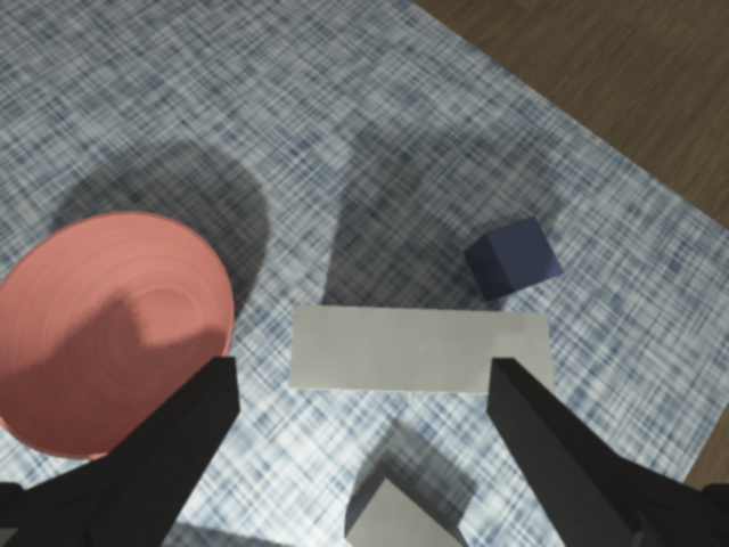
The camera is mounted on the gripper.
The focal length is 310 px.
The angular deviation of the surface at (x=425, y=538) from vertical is 90 deg.
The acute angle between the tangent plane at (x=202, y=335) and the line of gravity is 77 deg.
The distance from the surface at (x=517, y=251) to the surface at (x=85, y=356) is 39.6 cm.
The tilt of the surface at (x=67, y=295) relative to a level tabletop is 54 deg.
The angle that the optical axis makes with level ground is 76 deg.
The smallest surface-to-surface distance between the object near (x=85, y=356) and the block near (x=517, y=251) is 22.0 cm.
